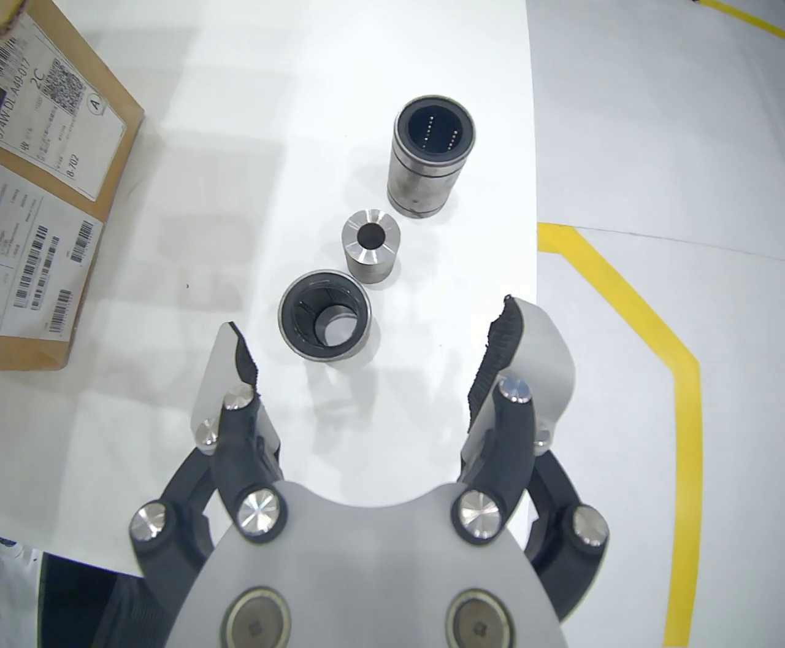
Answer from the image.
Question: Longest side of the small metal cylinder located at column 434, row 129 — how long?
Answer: ~81 mm

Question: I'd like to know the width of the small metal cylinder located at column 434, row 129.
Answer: ~46 mm

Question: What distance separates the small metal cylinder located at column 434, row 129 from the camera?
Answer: ~198 mm

